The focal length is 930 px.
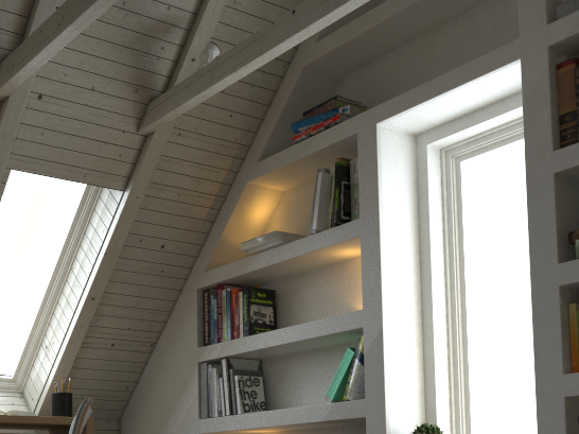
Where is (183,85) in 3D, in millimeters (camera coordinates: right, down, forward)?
(-384, -465, 3511)

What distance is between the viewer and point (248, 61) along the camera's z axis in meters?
3.22

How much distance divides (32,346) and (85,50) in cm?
150

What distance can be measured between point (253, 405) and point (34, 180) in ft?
4.31

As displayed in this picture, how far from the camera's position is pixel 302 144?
3789 mm

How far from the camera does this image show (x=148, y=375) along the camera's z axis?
4408 millimetres

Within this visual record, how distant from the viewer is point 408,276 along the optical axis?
3430 mm

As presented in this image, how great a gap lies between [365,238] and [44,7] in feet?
4.41

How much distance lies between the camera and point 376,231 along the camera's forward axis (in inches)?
133

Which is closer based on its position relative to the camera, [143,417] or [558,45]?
[558,45]

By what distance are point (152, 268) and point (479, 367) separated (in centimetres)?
152

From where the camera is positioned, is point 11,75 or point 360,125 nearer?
point 11,75

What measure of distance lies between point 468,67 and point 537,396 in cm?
109

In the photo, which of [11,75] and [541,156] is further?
[11,75]

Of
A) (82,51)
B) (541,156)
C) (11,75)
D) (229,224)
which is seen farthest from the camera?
(229,224)

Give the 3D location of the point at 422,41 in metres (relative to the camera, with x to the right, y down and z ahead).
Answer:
(0.48, -0.62, 3.68)

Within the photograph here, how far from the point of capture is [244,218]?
4.13 metres

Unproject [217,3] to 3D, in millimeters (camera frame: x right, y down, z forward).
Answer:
(-265, -751, 3583)

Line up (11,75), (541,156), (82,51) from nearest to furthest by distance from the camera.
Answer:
(541,156), (11,75), (82,51)

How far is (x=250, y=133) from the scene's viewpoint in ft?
13.2

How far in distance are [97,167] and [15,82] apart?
1.86ft

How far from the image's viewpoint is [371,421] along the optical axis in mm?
3240

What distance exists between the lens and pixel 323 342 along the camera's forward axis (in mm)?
3657
